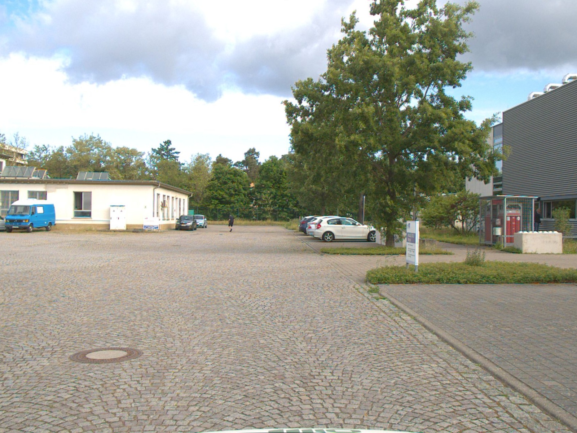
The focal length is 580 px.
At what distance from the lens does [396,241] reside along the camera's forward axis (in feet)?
89.9

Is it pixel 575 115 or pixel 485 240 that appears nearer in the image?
pixel 485 240

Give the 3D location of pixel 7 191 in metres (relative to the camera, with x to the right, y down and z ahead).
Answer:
(-24.69, -2.06, 50.99)

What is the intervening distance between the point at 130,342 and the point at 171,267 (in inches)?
387

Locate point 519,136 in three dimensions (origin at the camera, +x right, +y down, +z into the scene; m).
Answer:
(15.74, -5.22, 39.81)

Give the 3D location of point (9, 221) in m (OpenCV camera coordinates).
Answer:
(-21.38, 0.33, 44.50)

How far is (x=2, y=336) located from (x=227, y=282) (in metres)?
6.27

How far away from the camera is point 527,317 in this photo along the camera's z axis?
28.4 feet

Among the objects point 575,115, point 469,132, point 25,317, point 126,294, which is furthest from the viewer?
point 575,115

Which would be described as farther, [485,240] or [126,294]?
[485,240]

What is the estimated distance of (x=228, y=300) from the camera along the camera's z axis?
10.5 metres

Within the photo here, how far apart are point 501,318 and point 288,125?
18.6 metres

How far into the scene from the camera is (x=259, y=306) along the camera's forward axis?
985 centimetres

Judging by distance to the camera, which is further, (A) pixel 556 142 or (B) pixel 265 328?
(A) pixel 556 142

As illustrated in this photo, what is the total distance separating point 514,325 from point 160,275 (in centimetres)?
928

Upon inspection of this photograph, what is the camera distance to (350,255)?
2199 cm

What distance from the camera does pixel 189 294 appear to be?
36.9 feet

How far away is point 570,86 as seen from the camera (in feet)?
109

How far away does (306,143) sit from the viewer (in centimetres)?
2299

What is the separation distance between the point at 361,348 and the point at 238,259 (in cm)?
1349

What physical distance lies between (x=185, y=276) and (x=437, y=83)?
508 inches

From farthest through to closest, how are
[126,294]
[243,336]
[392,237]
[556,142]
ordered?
[556,142], [392,237], [126,294], [243,336]

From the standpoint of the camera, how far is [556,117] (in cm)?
3473
